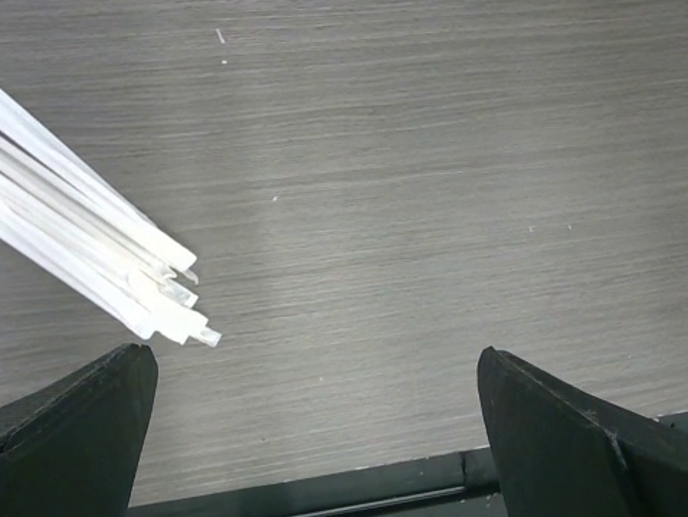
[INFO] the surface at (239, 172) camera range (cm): 40.9
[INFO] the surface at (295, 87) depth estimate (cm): 41.4
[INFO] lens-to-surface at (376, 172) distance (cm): 42.8
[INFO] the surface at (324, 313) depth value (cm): 42.7
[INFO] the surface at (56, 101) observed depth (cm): 38.3
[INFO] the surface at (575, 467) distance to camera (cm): 9.3
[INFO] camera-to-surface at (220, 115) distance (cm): 40.5
